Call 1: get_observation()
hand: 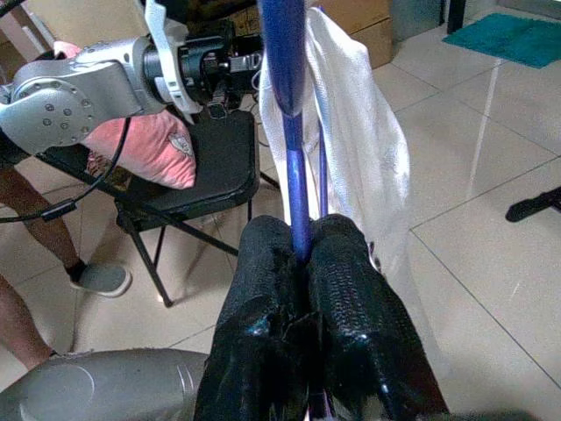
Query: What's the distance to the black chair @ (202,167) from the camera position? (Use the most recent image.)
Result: 93.9 cm.
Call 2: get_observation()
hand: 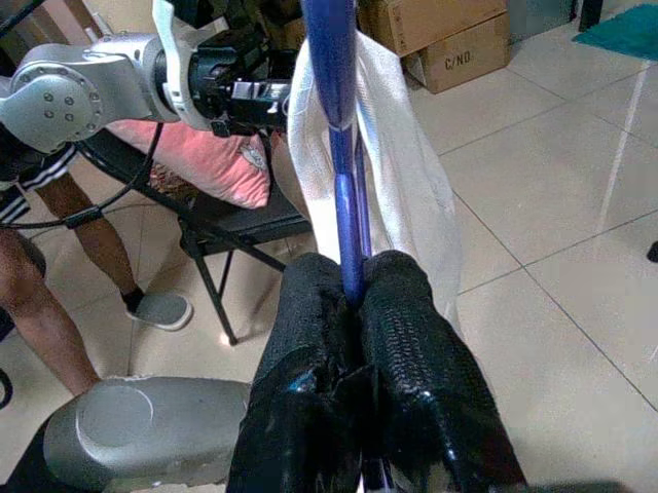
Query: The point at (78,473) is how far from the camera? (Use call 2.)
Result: 28.6 cm.
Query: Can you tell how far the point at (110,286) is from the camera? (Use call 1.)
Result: 123.3 cm.
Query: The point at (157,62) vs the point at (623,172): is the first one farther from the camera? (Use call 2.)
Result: No.
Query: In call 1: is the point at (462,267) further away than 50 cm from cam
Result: Yes.
